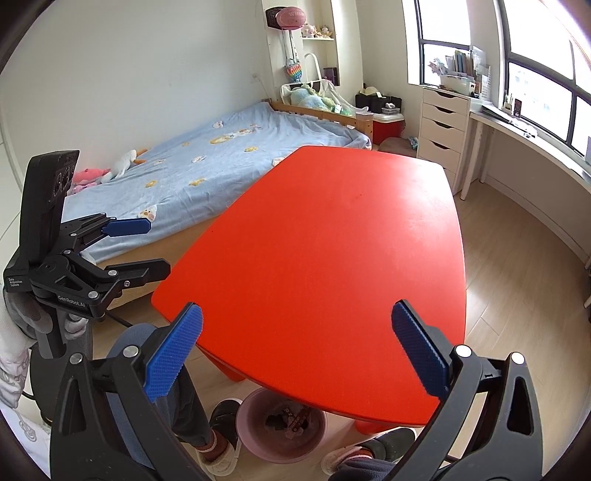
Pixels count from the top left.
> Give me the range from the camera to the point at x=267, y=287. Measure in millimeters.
352mm.
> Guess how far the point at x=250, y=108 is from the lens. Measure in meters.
1.584m.
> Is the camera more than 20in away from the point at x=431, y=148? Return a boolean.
True
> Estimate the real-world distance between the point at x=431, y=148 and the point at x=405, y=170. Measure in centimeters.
94.7cm.
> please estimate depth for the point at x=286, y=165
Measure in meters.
0.677m.
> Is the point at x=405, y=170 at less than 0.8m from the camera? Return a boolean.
True
